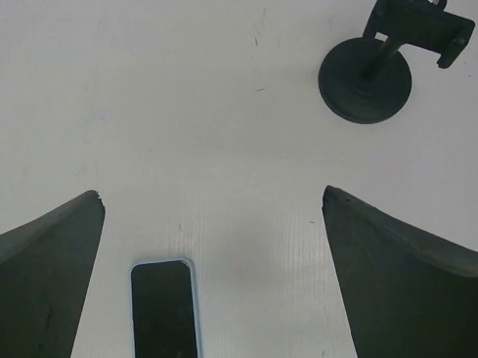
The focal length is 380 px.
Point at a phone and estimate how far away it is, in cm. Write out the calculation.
Location: (162, 295)
Opposite edges: (133, 321), (196, 318)
Span in the image = √((196 - 133)² + (321 - 318)²) = 63 px
Physical span ≈ 7.0 cm
Depth = focal length × physical span / span in the image = 380 × 7.0 / 63 = 42.2 cm
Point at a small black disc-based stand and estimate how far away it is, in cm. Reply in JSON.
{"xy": [365, 77], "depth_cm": 45.5}
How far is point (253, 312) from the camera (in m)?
0.423
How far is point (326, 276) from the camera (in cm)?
42.6
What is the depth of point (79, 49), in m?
0.509
